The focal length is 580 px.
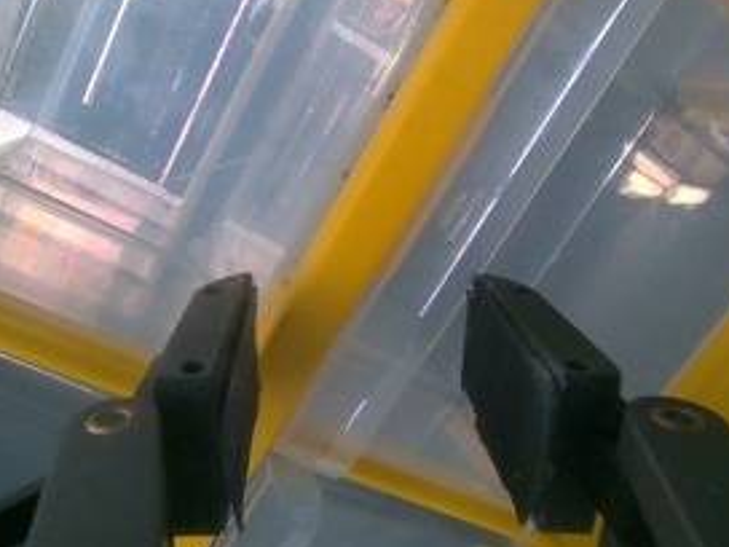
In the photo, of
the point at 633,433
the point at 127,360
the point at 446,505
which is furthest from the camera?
the point at 446,505

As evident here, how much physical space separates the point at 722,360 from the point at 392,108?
3.81 inches

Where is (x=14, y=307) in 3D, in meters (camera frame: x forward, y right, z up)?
(0.107, -0.069, -0.007)

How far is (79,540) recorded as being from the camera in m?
0.045

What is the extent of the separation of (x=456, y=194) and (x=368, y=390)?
0.138 feet

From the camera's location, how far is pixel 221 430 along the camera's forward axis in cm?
6.9

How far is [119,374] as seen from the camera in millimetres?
112

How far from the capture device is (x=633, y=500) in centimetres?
6.6

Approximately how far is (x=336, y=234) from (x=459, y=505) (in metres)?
0.075

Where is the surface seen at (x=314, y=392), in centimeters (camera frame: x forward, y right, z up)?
(11.7, -1.0, -2.4)

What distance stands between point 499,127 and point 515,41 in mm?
14

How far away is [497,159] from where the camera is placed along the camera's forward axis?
0.357 ft

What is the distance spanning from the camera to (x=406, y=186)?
0.106 m

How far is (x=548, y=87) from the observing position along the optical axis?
0.106m

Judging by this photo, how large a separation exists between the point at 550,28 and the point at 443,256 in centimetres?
4.3

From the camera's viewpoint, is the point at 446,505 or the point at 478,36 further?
the point at 446,505

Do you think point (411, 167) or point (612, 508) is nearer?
point (612, 508)

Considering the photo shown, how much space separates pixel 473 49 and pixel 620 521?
0.074 meters

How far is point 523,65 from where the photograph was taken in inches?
4.15

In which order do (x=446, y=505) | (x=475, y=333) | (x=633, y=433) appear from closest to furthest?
(x=633, y=433) → (x=475, y=333) → (x=446, y=505)

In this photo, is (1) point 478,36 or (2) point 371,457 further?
(2) point 371,457

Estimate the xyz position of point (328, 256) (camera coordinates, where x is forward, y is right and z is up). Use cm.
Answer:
(10.8, -0.7, 0.3)

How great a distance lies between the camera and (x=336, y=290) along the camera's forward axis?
0.110 metres
